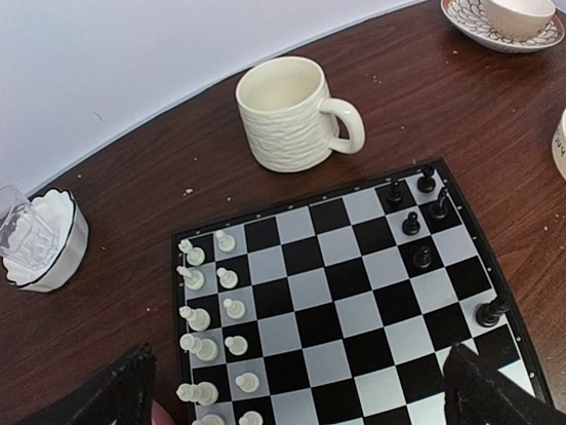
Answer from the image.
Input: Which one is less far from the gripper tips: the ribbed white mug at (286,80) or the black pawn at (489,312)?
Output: The black pawn.
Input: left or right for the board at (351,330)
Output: Right.
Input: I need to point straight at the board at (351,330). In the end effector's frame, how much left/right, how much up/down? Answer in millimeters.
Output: 39 millimeters to the right and 114 millimeters down.
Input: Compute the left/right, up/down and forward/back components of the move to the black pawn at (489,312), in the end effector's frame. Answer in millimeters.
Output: 137 millimeters to the right, 83 millimeters down and 96 millimeters forward.
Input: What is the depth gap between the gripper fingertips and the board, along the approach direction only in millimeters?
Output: ~119 millimeters.
